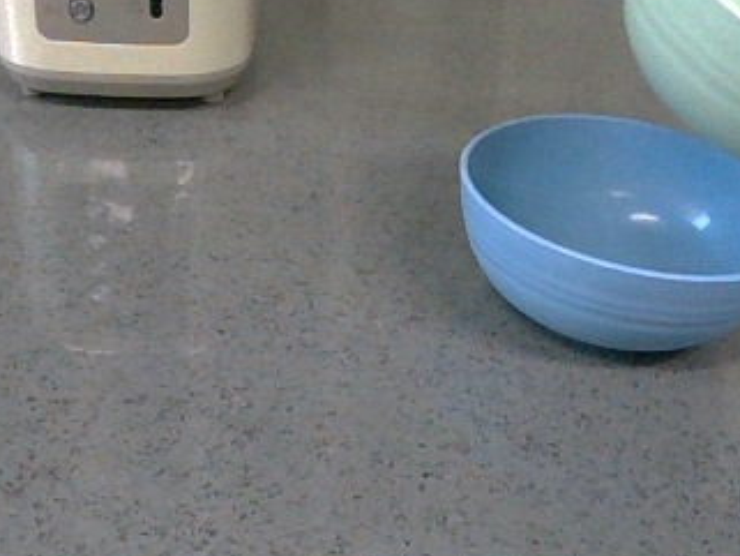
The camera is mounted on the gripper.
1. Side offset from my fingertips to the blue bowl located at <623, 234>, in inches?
5.9 in to the right.
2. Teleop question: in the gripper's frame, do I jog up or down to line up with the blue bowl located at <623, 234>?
Down.
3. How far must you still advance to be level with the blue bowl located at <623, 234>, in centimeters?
28.6 cm.
